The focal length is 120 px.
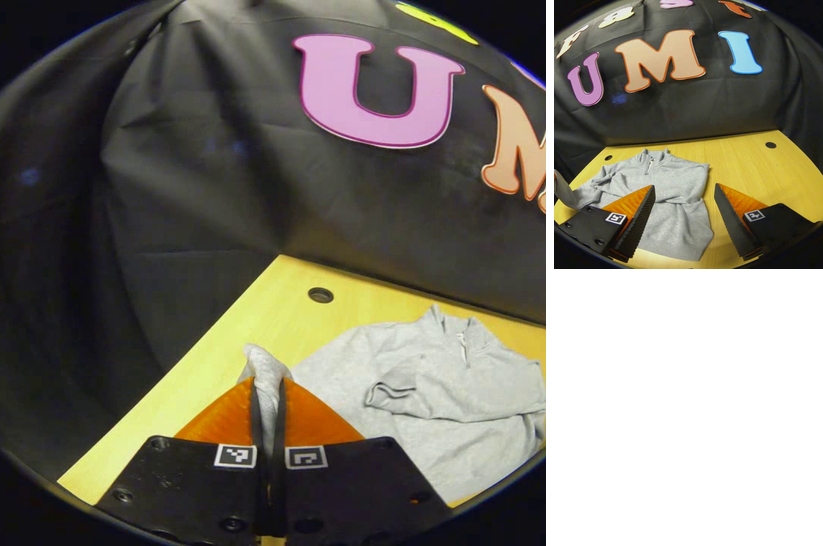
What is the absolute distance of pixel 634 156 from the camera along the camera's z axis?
0.585 m

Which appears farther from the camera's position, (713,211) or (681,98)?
(681,98)

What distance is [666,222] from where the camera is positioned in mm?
228

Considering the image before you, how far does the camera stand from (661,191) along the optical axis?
310 mm

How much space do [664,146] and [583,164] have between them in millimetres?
659

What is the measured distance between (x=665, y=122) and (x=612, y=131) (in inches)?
13.09

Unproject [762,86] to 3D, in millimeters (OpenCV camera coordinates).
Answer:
(365, -267, 460)

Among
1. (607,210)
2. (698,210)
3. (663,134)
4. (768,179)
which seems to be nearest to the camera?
(607,210)

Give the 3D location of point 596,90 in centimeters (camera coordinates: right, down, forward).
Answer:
(-46.5, -25.8, 43.8)

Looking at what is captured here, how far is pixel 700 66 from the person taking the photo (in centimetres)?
44.5

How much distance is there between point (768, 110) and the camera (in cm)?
51.2

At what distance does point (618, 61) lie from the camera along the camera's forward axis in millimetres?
388

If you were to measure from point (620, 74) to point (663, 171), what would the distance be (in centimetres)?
53.1

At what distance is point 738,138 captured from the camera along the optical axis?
1.870ft

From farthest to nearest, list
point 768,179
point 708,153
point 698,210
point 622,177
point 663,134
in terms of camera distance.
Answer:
point 663,134 → point 708,153 → point 622,177 → point 768,179 → point 698,210

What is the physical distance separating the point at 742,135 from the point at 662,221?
22.12 inches

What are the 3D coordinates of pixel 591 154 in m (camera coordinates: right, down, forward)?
(-0.670, 0.153, 0.624)

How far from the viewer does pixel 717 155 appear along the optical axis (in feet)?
1.577

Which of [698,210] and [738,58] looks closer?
[698,210]

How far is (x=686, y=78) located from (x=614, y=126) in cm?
47.6

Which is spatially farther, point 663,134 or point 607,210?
point 663,134

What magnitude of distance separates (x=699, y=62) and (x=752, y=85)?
273 mm

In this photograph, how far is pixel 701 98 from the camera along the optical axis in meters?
0.519
